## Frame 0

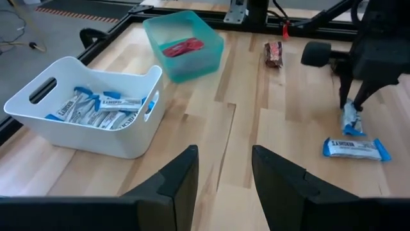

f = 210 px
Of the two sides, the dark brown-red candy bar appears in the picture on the right.
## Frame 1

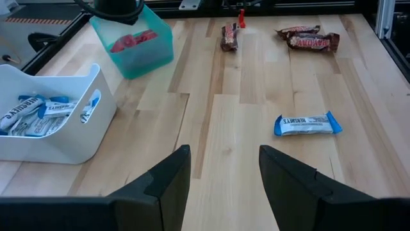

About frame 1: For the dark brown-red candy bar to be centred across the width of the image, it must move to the left.
